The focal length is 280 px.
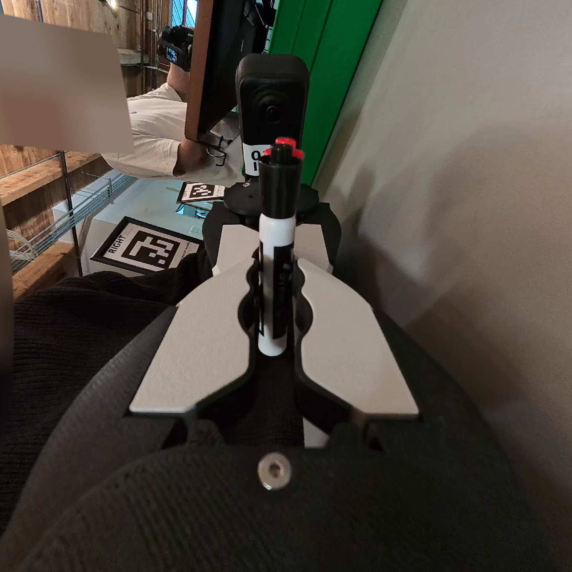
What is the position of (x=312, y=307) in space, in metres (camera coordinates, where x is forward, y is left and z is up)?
(0.098, -0.009, -0.007)

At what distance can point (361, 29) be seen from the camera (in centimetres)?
29.6

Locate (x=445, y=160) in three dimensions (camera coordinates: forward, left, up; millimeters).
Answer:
(137, -77, 62)

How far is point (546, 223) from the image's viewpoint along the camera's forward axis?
3.42 inches

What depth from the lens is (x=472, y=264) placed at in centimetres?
10.9

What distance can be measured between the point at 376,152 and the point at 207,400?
0.218 m

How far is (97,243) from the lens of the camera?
4.136 meters

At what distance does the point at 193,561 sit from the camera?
0.041 m

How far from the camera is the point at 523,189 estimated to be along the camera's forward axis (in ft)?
0.315

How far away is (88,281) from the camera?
38.0 centimetres

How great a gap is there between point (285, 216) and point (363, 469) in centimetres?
8.8

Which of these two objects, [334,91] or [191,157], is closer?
[334,91]

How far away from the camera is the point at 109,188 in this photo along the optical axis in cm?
415.4

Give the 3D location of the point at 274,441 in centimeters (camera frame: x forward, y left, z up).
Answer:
(24.3, 1.1, -13.1)

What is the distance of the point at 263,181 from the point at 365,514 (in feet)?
0.326

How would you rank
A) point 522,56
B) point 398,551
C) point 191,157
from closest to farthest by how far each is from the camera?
point 398,551 < point 522,56 < point 191,157

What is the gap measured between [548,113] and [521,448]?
0.104 meters

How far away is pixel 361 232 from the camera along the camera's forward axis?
0.689 ft

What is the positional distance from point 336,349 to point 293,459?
35 mm

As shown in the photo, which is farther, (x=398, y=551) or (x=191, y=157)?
(x=191, y=157)

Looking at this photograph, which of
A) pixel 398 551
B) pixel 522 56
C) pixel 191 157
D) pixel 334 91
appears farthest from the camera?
pixel 191 157

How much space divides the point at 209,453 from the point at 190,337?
3.7 cm

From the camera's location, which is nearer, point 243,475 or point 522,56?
point 243,475
